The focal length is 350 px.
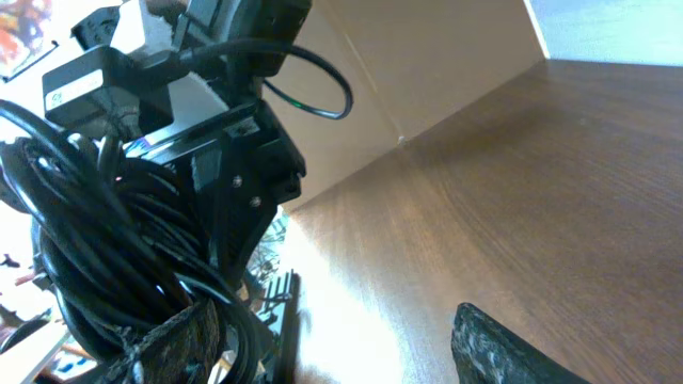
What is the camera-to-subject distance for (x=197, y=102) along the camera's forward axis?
192 mm

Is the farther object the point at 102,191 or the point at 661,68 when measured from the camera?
the point at 661,68

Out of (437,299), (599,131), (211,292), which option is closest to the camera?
(211,292)

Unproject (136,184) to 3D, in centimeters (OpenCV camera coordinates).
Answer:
(-10.0, -0.4, 17.0)

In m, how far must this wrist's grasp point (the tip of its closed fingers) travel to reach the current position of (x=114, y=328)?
0.088

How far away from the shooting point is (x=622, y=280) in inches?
13.09

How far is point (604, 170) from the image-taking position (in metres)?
0.461

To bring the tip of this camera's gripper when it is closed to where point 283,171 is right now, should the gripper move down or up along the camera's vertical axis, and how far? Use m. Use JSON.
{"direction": "up", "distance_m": 0.048}

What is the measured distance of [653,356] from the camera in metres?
0.273

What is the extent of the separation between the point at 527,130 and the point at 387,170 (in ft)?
1.072

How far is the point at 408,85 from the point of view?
35.22 inches

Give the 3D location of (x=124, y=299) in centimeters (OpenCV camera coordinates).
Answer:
(-8.1, 4.1, 13.0)

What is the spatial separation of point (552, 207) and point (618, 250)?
108 mm

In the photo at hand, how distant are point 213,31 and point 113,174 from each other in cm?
11.3

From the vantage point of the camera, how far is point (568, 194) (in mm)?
463

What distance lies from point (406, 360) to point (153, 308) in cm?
33.7

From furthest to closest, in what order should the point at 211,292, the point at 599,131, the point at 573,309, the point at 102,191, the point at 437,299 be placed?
the point at 599,131
the point at 437,299
the point at 573,309
the point at 211,292
the point at 102,191

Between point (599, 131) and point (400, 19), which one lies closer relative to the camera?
point (599, 131)

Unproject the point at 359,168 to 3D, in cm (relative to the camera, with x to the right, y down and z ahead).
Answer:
(5.8, -6.6, 97.9)

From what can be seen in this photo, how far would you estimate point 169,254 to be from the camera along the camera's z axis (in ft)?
0.521

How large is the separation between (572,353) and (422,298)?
182 mm

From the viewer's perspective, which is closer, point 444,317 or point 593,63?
point 444,317

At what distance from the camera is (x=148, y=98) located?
16.4 cm

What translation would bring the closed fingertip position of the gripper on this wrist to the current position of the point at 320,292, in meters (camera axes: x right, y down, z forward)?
(-0.031, 0.141, 0.507)

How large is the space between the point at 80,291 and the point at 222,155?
0.308ft

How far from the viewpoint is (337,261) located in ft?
2.138

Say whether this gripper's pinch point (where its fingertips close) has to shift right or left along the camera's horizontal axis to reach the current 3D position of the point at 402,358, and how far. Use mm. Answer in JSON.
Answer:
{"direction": "right", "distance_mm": 75}
